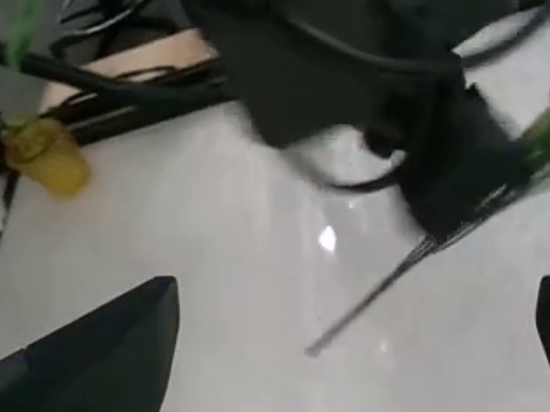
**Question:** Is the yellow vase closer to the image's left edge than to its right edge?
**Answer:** yes

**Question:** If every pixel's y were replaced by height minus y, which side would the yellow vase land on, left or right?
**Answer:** left

